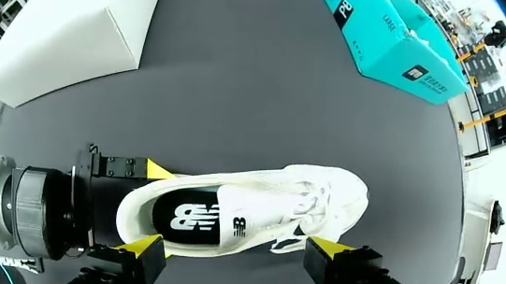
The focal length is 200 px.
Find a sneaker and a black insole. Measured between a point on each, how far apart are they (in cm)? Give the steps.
Sneaker: at (209, 215), depth ≈ 20.6 cm
Black insole: at (185, 213), depth ≈ 20.2 cm
Gap across the image ≈ 2.6 cm
Depth gap = 20.6 - 20.2 = 0.4 cm
Distance = √(gap across the image² + depth gap²) = √(2.6² + 0.4²) = 2.6 cm
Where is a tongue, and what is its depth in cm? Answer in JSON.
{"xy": [250, 208], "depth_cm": 17.9}
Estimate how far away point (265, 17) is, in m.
0.297
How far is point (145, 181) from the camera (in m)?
0.235
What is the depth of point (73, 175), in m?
0.134
